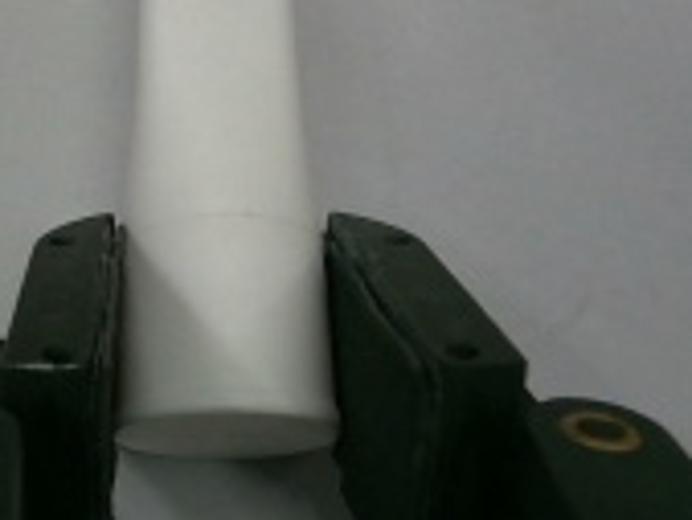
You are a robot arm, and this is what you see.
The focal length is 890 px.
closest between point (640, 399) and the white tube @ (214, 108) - The white tube @ (214, 108)
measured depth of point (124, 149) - 5 in
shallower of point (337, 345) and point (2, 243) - Point (337, 345)
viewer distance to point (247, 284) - 3 in
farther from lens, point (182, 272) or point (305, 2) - Point (305, 2)
